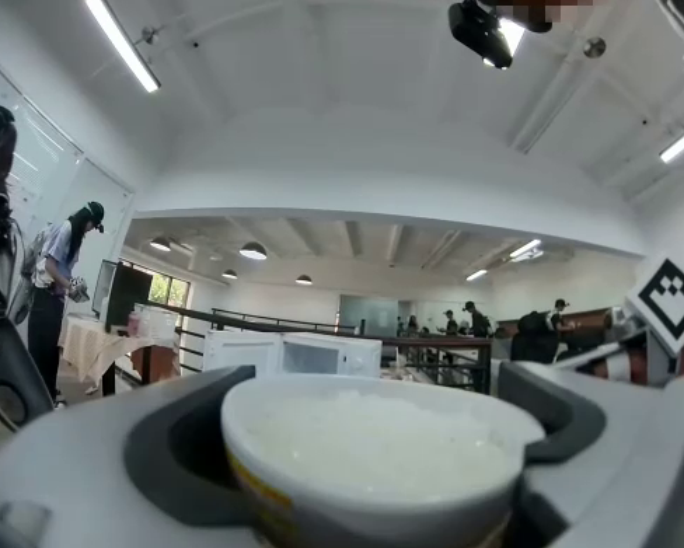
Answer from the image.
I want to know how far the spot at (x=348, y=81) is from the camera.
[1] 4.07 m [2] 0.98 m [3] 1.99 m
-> 3
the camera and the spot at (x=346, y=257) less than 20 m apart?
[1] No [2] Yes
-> 2
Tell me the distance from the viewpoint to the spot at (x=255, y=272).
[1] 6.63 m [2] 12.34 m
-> 1
